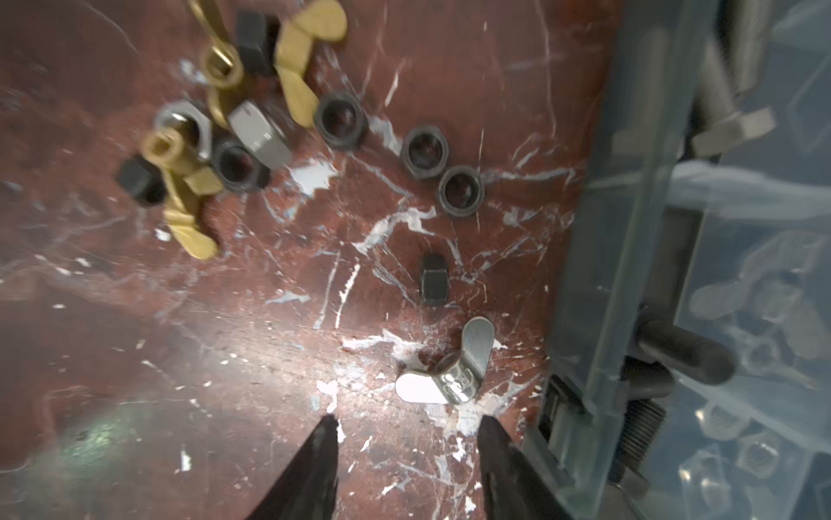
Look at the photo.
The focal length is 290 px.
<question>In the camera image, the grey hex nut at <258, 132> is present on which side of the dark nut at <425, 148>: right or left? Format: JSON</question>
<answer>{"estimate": "left"}</answer>
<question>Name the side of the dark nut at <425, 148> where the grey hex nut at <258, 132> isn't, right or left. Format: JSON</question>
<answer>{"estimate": "right"}</answer>
